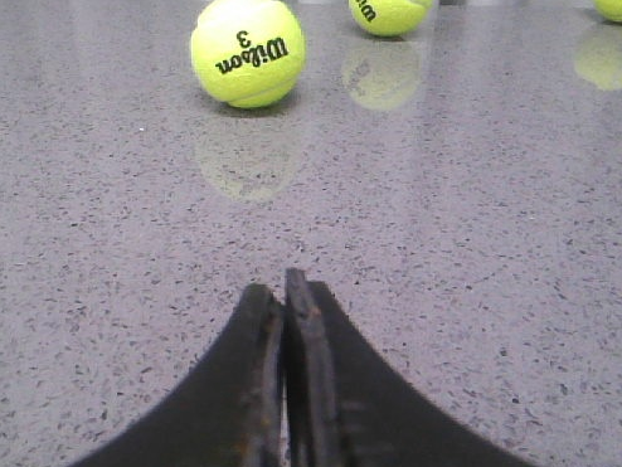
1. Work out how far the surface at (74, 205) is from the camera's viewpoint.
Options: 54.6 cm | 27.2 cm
27.2 cm
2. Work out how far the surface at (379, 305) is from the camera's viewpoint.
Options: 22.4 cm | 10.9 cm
22.4 cm
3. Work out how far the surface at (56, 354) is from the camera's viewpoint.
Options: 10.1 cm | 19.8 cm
19.8 cm
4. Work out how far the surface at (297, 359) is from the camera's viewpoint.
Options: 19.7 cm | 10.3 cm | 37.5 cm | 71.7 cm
10.3 cm
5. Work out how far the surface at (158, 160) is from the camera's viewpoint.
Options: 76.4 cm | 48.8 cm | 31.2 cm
31.2 cm
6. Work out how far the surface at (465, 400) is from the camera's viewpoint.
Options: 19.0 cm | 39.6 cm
19.0 cm
